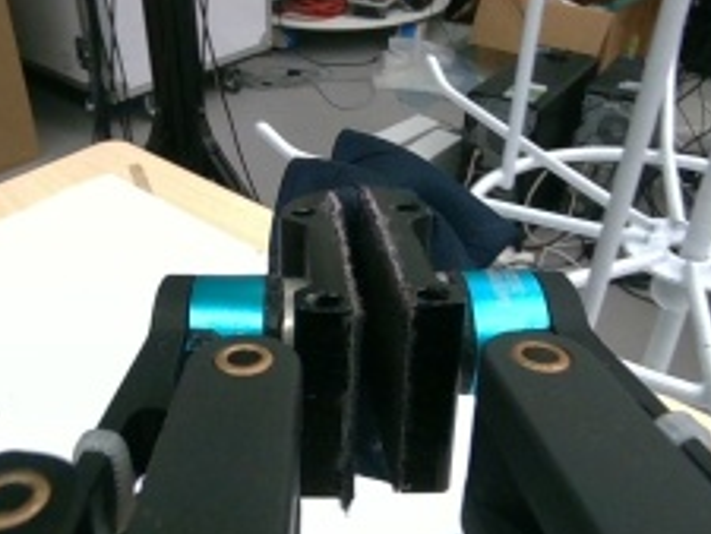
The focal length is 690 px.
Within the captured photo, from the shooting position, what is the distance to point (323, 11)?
114.37 inches

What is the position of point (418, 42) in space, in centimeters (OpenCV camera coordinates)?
(24.8, -90.7, 276.3)

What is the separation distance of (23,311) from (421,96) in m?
2.171

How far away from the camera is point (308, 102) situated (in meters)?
2.406

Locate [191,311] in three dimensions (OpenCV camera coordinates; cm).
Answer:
(-2.1, 0.6, 8.8)

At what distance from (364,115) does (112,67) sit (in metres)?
1.219

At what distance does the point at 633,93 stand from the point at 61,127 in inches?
66.89

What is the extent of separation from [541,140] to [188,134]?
784 mm

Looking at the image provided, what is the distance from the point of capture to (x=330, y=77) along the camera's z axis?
262.1 centimetres

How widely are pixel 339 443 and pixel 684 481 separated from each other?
0.041m

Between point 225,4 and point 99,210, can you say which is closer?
point 99,210

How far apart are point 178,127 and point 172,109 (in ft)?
0.146

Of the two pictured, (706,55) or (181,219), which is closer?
(181,219)

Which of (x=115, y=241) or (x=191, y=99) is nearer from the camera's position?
(x=115, y=241)

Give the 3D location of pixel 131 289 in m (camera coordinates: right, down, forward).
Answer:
(-0.158, 0.016, 0.471)

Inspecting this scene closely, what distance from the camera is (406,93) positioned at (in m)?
2.482

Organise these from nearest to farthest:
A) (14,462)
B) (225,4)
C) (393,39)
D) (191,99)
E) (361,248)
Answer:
(14,462) → (361,248) → (191,99) → (225,4) → (393,39)

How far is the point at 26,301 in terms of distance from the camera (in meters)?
0.456

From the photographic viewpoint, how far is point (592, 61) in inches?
68.88

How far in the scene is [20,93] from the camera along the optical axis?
1.904m

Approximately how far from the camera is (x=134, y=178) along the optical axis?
635 millimetres

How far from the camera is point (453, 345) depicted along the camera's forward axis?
85mm

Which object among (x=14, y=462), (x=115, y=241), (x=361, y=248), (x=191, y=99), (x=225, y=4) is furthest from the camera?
(x=225, y=4)
